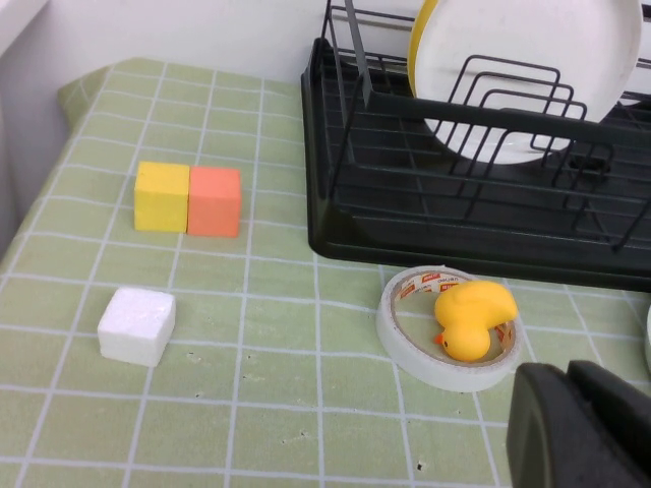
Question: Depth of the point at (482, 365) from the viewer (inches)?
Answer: 15.2

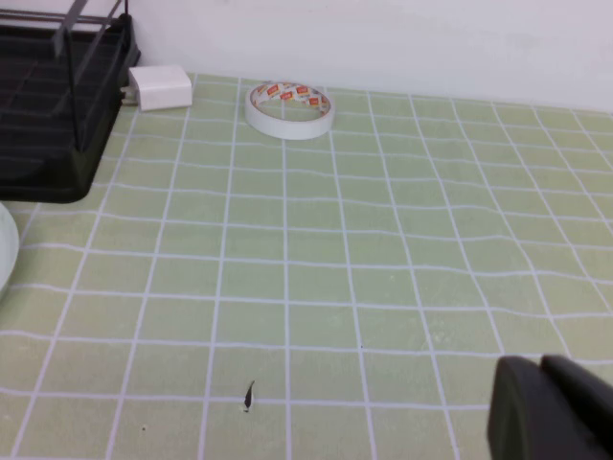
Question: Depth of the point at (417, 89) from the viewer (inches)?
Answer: 27.2

